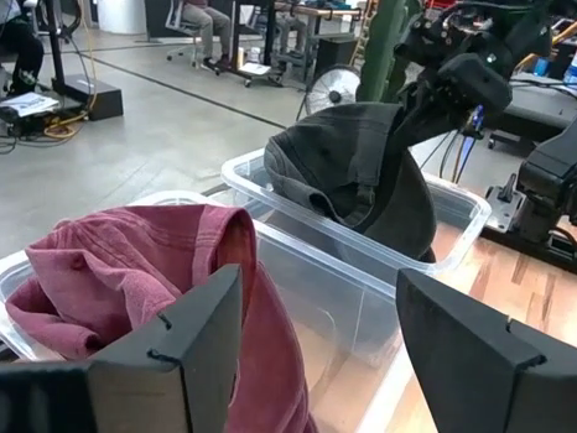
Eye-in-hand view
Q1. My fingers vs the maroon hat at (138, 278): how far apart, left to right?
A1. left: 3 inches

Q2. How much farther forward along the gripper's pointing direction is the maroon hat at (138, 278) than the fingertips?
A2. 3 inches

